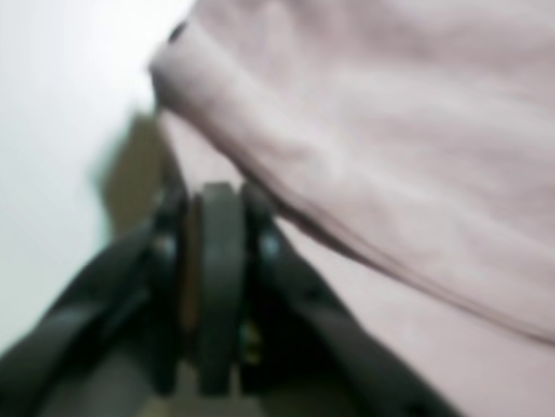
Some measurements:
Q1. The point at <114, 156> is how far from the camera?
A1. 15.2 cm

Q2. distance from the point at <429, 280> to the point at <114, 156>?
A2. 11.5 cm

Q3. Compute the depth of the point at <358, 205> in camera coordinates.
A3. 17.2 cm

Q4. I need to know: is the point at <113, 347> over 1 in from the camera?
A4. Yep

